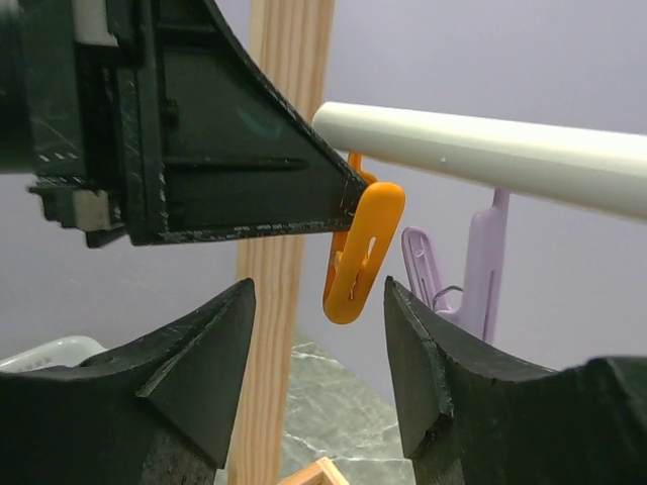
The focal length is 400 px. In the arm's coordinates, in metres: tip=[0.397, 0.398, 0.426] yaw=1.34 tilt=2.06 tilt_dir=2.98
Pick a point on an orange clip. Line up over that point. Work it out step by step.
Orange clip: pixel (358, 250)
Spot straight below the gripper: (316, 289)
Gap right in the image ≈ 0.012 m
Gap up in the image ≈ -0.007 m (measured parallel to the ground, though from here the point appears above the landing spot)
Image right, in the arm's axes = (cos(yaw), sin(yaw)) = (cos(1.34), sin(1.34)) = (0.229, 0.973)
Image up, in the arm's axes = (-sin(yaw), cos(yaw)) = (-0.973, 0.229)
Move = gap right × image right + gap up × image up = 0.012 × (0.229, 0.973) + (-0.007) × (-0.973, 0.229) = (0.010, 0.010) m
New position = tip + move = (0.397, 0.398) + (0.010, 0.010) = (0.407, 0.408) m
Length of the move = √(0.010² + 0.010²) = 0.014 m
Already lined up (within 0.02 m)? 0.014 < 0.02, so yes
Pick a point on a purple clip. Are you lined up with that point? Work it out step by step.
Purple clip: pixel (475, 315)
Spot straight below the gripper: (316, 289)
Gap right in the image ≈ 0.046 m
Gap up in the image ≈ -0.032 m
Image right, in the arm's axes = (cos(yaw), sin(yaw)) = (cos(1.34), sin(1.34)) = (0.229, 0.973)
Image up, in the arm's axes = (-sin(yaw), cos(yaw)) = (-0.973, 0.229)
Move = gap right × image right + gap up × image up = 0.046 × (0.229, 0.973) + (-0.032) × (-0.973, 0.229) = (0.042, 0.037) m
New position = tip + move = (0.397, 0.398) + (0.042, 0.037) = (0.439, 0.435) m
Length of the move = √(0.042² + 0.037²) = 0.056 m
Lined up (within 0.02 m)? 0.056 ≥ 0.02, so no
